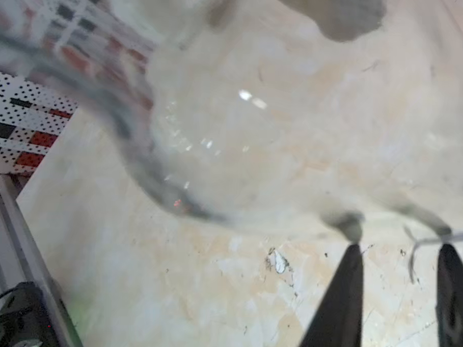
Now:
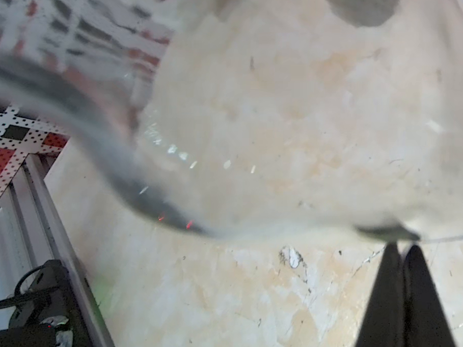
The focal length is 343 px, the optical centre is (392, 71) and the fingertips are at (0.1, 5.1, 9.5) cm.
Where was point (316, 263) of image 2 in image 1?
[302, 266]
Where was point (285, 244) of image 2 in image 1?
[272, 249]
